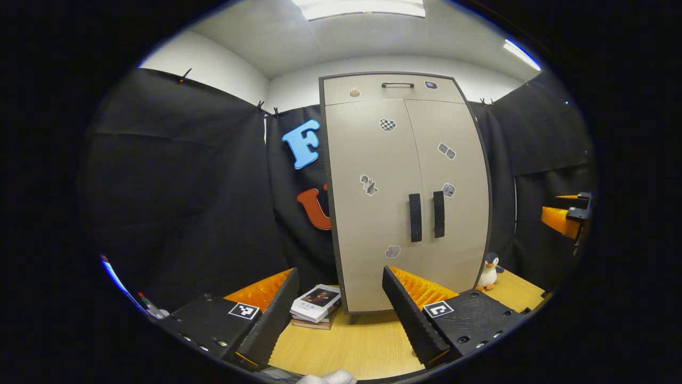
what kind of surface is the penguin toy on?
light wood-look surface

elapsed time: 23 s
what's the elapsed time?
23 s

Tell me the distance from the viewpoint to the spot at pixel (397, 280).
11.4 cm

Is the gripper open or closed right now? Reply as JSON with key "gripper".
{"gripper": "open"}

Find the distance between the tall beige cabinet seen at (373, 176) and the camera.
45.4 cm

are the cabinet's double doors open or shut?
shut

